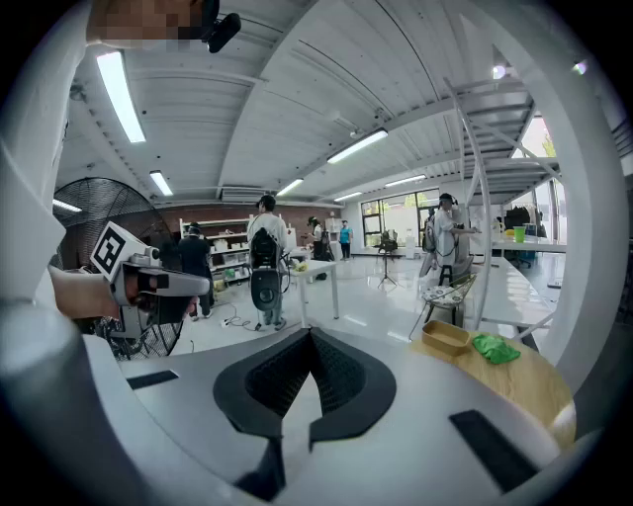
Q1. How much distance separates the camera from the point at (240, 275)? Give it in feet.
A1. 13.9

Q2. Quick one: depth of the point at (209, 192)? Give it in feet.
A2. 11.8

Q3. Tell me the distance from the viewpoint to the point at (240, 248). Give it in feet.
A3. 14.1

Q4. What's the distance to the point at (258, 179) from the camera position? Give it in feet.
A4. 12.2

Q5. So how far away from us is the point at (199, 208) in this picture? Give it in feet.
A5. 12.0

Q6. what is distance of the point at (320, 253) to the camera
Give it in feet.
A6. 12.2

